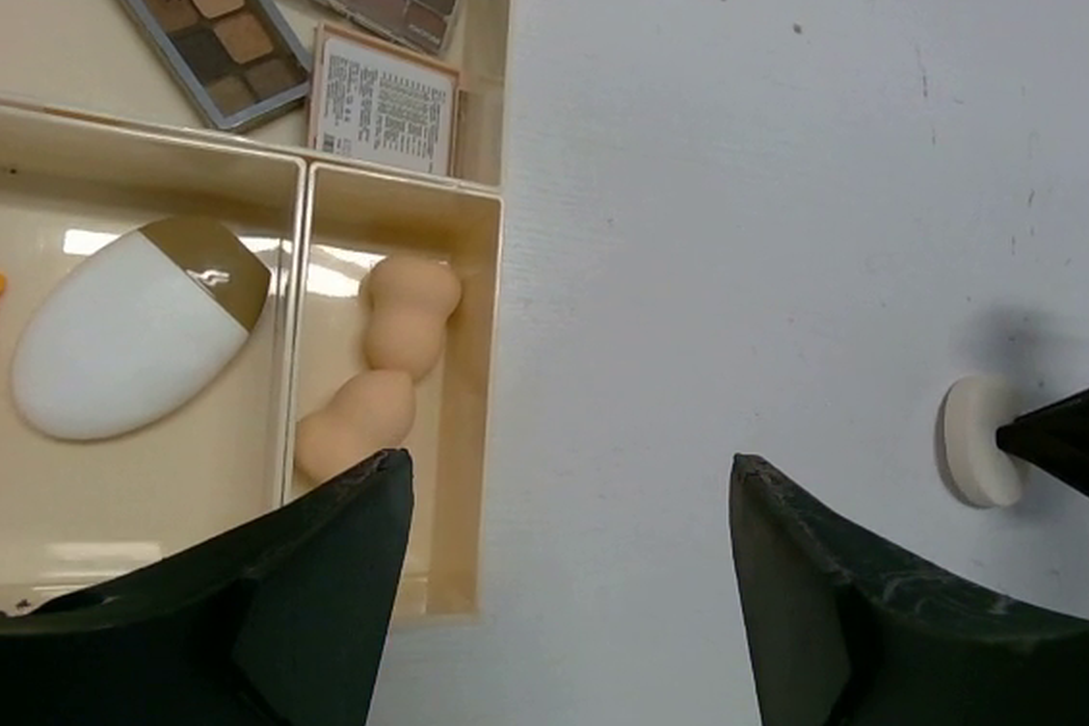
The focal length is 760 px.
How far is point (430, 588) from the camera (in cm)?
32.1
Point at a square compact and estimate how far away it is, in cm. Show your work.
Pixel: (384, 101)
Edge pixels: (310, 85), (456, 114)
Span in pixels = sqrt((456 - 310)**2 + (114 - 85)**2) = 149 px
True span ~ 6.4 cm
Distance = focal length * true span / span in pixels = 760 * 6.4 / 149 = 32.6 cm
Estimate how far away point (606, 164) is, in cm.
40.1
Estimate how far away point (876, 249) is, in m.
0.484
